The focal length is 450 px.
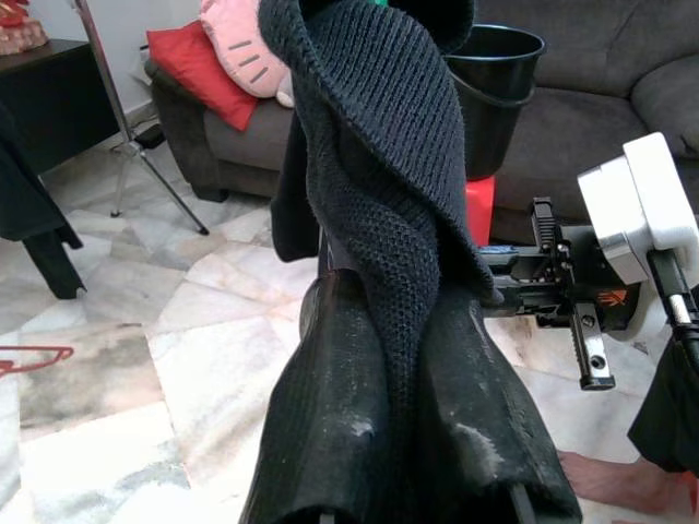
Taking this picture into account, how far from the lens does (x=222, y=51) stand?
130.5cm

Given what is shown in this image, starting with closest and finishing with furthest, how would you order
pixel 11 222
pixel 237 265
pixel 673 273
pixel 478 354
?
pixel 478 354
pixel 673 273
pixel 11 222
pixel 237 265

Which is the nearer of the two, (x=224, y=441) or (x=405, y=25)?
(x=405, y=25)

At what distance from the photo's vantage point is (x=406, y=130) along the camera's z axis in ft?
0.233

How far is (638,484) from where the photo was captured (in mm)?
858

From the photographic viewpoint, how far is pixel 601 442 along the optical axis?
97.5 centimetres

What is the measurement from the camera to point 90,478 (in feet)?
2.977

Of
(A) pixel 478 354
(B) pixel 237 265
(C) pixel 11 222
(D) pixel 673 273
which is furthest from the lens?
(B) pixel 237 265

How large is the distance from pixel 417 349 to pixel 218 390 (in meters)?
1.089

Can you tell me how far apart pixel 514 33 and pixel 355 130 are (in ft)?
3.289

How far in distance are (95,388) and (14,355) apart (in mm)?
276

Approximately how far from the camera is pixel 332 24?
73mm

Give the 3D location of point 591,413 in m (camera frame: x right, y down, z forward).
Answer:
(0.556, 0.358, 1.027)

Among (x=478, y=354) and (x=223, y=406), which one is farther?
(x=223, y=406)

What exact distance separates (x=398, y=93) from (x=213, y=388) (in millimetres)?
1104

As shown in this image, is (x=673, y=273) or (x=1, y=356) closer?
(x=673, y=273)

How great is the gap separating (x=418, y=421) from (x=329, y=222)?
0.035m

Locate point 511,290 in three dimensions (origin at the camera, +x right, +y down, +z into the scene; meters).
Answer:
(0.073, 0.014, 0.203)

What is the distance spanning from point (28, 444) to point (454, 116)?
1.224 meters

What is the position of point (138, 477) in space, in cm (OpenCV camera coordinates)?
(-44.2, 44.9, 90.8)

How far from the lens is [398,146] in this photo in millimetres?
70

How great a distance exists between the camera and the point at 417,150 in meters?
0.071

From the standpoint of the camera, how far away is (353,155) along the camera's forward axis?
0.073 m
